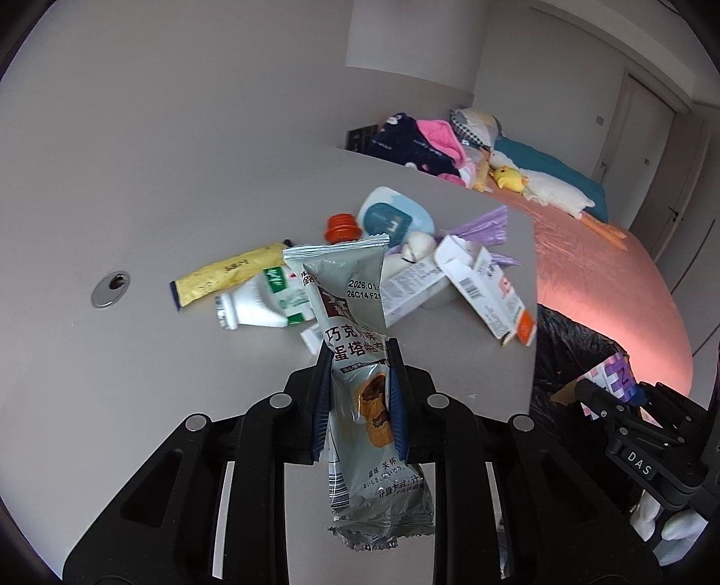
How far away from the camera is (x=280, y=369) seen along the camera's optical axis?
214 millimetres

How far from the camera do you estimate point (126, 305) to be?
22.7 centimetres

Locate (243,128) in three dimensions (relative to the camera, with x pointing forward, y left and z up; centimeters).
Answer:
(36.7, 19.2, 25.6)

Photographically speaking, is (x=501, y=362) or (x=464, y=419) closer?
(x=464, y=419)

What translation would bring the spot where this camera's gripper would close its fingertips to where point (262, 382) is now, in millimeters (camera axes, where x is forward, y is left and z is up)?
(72, 79, -41)

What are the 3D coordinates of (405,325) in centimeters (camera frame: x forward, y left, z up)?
(26.4, -4.2, -3.6)

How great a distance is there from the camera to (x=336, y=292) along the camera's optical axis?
123mm

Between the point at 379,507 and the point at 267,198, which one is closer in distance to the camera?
the point at 379,507

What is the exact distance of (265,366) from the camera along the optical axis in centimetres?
21.3

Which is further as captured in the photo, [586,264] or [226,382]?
[586,264]

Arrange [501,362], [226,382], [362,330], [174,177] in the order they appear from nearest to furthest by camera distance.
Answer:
1. [362,330]
2. [226,382]
3. [501,362]
4. [174,177]

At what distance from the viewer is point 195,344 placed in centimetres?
21.6

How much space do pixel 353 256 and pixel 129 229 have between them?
0.34 m

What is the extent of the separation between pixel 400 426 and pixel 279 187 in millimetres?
448

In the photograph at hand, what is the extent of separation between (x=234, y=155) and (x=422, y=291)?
0.37 m

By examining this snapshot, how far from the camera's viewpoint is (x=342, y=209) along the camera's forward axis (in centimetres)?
40.6

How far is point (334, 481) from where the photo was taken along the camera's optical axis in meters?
0.09

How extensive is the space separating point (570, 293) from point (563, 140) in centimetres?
235.9

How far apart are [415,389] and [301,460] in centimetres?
4.3

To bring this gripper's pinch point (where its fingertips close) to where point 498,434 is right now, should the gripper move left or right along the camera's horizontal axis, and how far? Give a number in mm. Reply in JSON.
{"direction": "right", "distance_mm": 42}

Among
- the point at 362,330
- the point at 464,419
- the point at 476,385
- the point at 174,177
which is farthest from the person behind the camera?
the point at 174,177

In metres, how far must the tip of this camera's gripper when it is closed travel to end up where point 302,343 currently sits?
0.12

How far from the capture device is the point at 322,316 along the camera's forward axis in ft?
0.37

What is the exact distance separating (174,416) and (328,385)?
0.17 meters

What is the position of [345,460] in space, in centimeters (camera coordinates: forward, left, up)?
(9.3, 0.6, -6.7)

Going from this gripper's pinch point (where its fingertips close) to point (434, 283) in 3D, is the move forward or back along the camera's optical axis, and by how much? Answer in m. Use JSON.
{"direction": "forward", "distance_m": 0.101}

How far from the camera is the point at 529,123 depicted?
2104 mm
